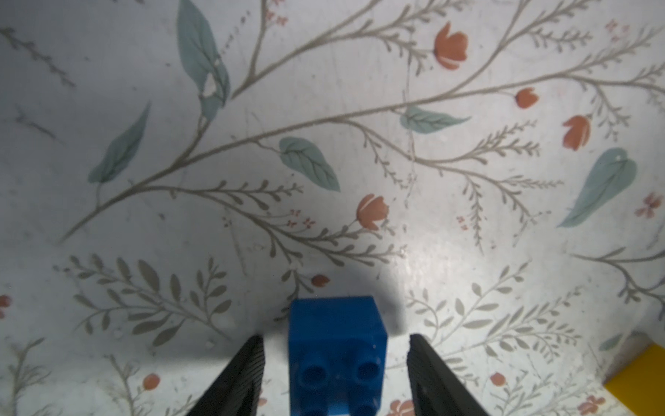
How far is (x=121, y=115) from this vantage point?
71 millimetres

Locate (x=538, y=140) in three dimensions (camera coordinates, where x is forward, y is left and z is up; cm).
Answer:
(8.7, -7.3, 2.2)

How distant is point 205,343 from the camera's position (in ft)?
0.309

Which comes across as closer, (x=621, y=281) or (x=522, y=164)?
(x=522, y=164)

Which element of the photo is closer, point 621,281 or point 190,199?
point 190,199

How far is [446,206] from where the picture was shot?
9.0 centimetres

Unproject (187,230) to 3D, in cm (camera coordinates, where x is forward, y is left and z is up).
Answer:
(8.2, 4.8, -0.7)

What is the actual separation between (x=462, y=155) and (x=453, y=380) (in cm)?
6.5

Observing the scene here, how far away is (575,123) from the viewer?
87 millimetres

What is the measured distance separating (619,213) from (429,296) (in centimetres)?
8.3

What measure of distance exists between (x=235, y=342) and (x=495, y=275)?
0.106 metres

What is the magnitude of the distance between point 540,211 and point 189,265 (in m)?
0.130

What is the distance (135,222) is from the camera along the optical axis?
0.260 ft

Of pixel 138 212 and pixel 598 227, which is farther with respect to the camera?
pixel 598 227

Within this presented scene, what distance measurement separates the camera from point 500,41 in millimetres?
77

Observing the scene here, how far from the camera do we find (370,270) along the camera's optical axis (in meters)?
0.093

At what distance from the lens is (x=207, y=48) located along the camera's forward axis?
69 millimetres
